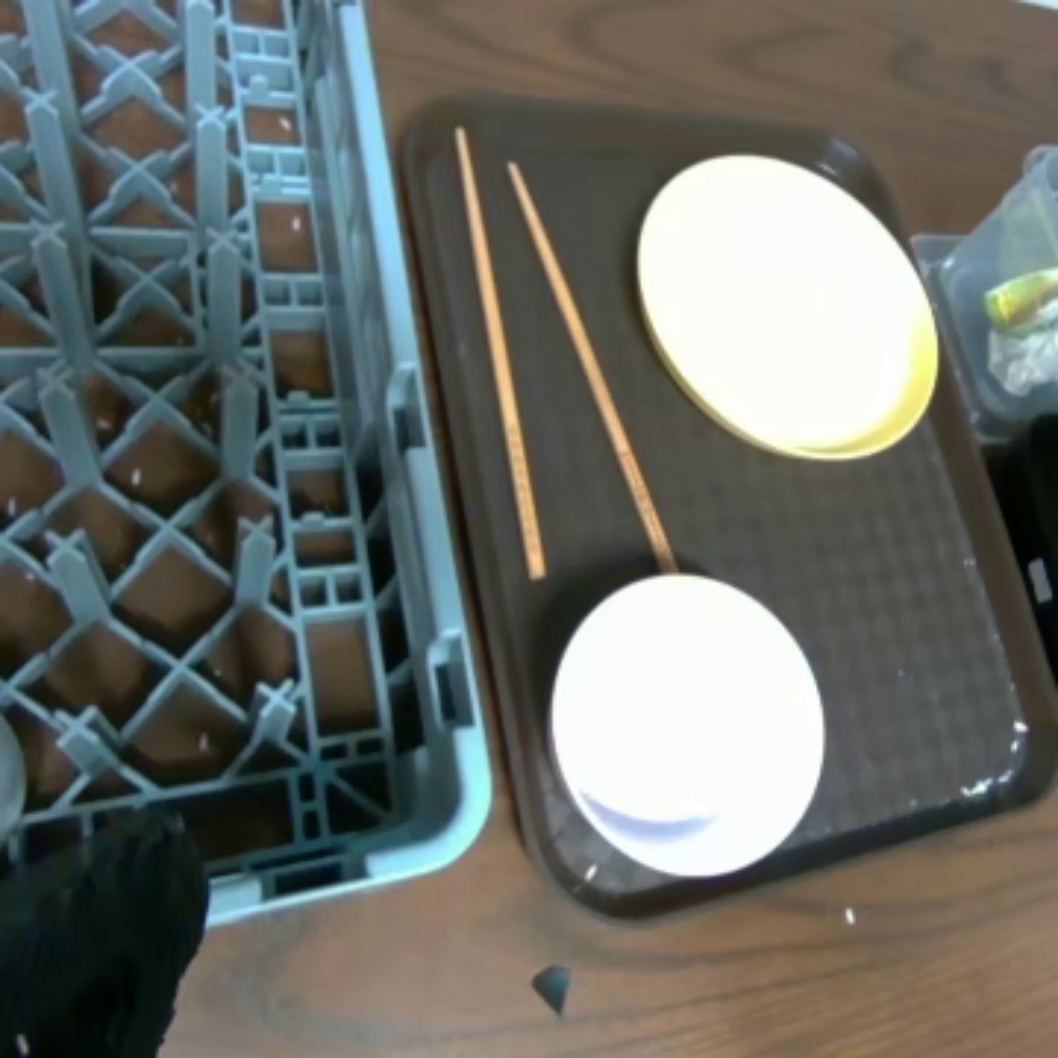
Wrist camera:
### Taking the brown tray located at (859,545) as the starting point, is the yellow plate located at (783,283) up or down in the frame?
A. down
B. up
B

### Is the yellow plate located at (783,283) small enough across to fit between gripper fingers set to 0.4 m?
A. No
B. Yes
B

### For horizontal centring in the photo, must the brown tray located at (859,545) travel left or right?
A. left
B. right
A

